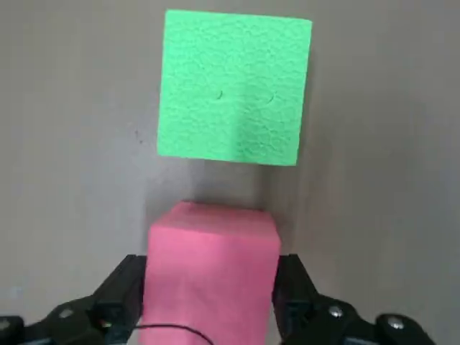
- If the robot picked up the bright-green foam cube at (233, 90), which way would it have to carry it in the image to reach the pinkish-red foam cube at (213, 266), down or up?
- down
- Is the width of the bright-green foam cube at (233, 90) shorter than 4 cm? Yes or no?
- no
